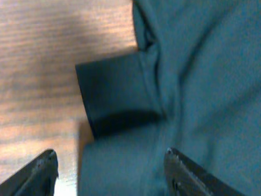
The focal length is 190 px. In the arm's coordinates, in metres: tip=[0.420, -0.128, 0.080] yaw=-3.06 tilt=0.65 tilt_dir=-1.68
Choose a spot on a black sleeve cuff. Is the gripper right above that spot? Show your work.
Black sleeve cuff: at (115, 97)
Spot straight below the gripper: (96, 143)
Offset right in the picture ~ 0.018 m
Offset up in the picture ~ 0.045 m
Picture right, in the arm's axes = (cos(yaw), sin(yaw)) = (cos(-3.06), sin(-3.06)) = (-0.997, -0.082)
Picture up, in the arm's axes = (-sin(yaw), cos(yaw)) = (0.082, -0.997)
Move = offset right * picture right + offset up * picture up = 0.018 * (-0.997, -0.082) + 0.045 * (0.082, -0.997) = (-0.014, -0.046) m
Target = tip + move = (0.420, -0.128) + (-0.014, -0.046) = (0.406, -0.174) m
Distance to move = sqrt((-0.014)**2 + (-0.046)**2) = 0.048 m
Lined up (within 0.02 m)? 0.048 >= 0.02, so no
